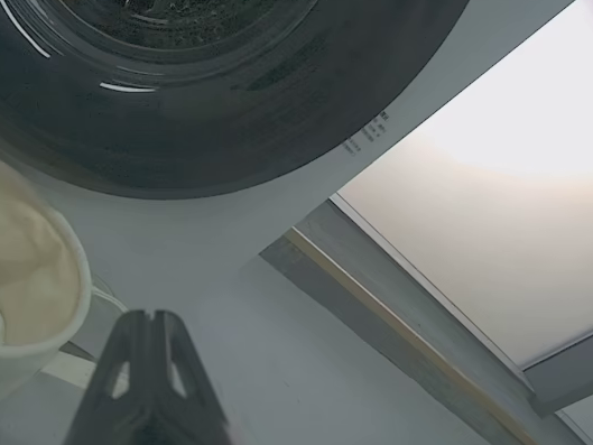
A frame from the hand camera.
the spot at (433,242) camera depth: 1963 mm
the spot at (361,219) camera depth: 1881 mm
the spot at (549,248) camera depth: 1992 mm
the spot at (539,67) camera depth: 1660 mm
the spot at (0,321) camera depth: 510 mm
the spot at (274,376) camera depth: 1095 mm
